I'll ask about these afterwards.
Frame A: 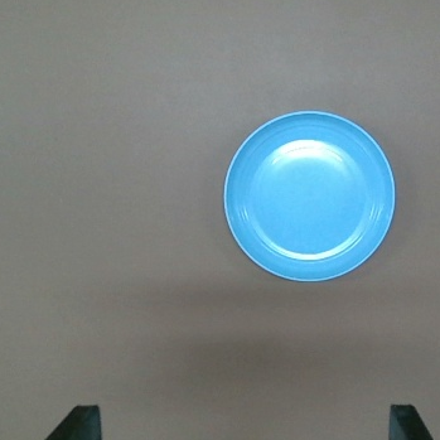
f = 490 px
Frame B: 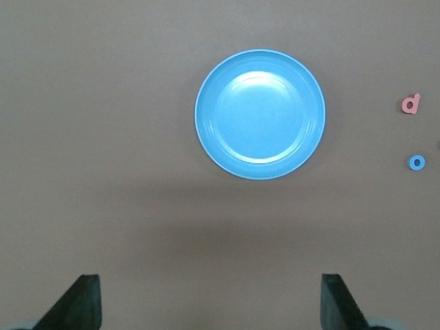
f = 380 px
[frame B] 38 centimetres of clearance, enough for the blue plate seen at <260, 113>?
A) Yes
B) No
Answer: A
